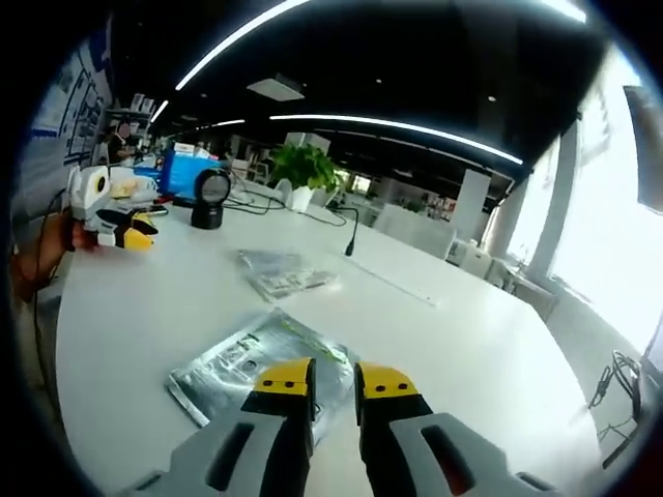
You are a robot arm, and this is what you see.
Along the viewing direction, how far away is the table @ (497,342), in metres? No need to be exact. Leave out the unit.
0.33
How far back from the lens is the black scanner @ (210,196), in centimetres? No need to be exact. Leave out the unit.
41
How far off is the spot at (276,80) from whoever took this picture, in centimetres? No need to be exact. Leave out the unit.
276
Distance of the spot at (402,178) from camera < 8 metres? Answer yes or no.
Yes
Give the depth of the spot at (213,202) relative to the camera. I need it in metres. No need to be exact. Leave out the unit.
0.42
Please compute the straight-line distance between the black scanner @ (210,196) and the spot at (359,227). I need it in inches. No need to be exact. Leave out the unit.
29
